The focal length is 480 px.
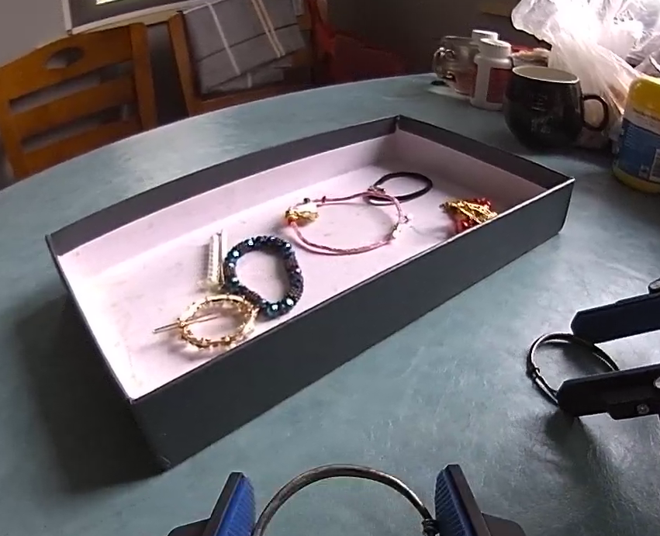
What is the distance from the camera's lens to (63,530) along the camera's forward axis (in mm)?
143

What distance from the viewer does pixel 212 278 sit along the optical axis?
26.3cm

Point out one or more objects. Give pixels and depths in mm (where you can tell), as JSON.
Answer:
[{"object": "plastic bag", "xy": [596, 16], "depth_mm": 422}, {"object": "dark open box", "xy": [348, 350], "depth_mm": 209}, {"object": "gold hoop", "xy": [216, 323]}, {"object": "blue beaded bracelet", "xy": [267, 276]}, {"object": "dark mug", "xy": [550, 105], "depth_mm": 425}, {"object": "pink cord bracelet", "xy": [348, 226]}]

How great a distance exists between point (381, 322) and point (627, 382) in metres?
0.111

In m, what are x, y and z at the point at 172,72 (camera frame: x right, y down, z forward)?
(-0.403, -0.523, 1.128)

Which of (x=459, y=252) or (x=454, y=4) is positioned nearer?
(x=459, y=252)

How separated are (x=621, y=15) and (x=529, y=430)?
1.642 ft

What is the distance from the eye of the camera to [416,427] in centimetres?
18.0

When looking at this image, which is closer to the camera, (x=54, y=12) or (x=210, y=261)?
(x=210, y=261)

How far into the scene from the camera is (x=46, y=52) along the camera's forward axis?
955 millimetres

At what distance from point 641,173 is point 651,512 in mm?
347

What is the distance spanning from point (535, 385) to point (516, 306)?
0.191 feet

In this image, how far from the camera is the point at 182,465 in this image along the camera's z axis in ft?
0.553

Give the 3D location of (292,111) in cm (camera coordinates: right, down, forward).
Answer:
(-4.7, -19.9, 58.0)

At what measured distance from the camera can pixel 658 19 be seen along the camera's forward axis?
39.9cm

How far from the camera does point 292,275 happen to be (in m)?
0.258

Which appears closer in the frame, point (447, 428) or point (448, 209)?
point (447, 428)

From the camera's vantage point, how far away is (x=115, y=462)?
6.68 inches
